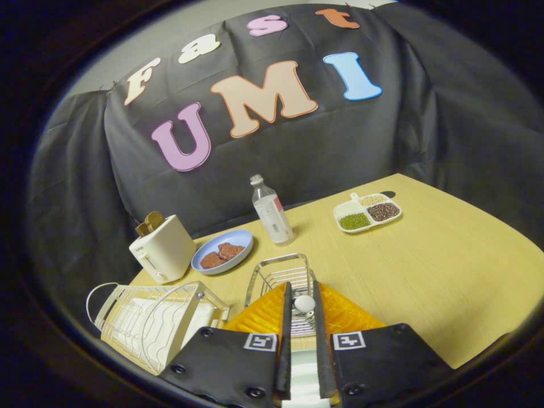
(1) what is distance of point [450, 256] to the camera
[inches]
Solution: 7.1 in
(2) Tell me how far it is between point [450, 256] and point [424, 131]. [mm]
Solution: 734 mm
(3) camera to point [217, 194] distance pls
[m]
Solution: 0.841 m
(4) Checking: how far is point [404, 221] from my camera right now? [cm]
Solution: 32.8 cm
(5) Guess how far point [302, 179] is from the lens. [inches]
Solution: 30.1 in
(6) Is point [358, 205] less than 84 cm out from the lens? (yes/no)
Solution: yes
